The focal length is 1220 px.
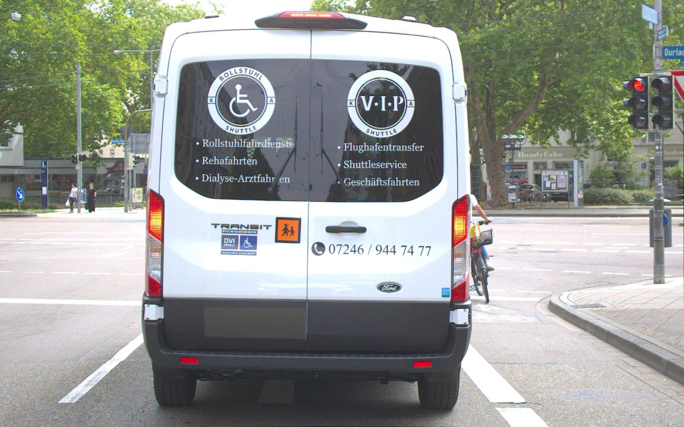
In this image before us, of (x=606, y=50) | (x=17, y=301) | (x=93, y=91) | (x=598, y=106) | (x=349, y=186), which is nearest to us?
(x=349, y=186)

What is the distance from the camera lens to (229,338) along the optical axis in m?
7.05

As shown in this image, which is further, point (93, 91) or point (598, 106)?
point (93, 91)

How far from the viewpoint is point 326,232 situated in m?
7.12

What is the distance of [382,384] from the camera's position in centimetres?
819

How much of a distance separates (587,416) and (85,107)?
7342cm

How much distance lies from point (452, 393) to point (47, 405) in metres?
2.79

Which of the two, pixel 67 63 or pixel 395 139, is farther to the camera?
pixel 67 63

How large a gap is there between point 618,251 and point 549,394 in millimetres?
17401

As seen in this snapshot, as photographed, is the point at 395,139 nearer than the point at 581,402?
Yes

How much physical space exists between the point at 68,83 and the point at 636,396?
71.4 meters

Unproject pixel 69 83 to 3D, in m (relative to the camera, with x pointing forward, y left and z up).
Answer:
(77.36, 17.13, 7.94)

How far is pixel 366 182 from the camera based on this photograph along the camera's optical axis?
23.4 feet

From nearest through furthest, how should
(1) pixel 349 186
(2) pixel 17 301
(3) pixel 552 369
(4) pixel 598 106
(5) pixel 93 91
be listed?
(1) pixel 349 186 < (3) pixel 552 369 < (2) pixel 17 301 < (4) pixel 598 106 < (5) pixel 93 91

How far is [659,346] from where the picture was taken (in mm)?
10884

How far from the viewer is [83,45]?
3075 inches

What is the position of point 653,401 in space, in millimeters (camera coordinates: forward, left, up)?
(8791, -2261, -1377)

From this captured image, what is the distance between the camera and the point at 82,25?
77946 mm

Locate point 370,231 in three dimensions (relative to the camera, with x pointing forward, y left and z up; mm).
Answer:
(7091, -177, -131)

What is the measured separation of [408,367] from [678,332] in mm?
5439

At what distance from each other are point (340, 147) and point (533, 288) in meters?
12.1

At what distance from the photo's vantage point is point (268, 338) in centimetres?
713

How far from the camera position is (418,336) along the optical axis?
711cm
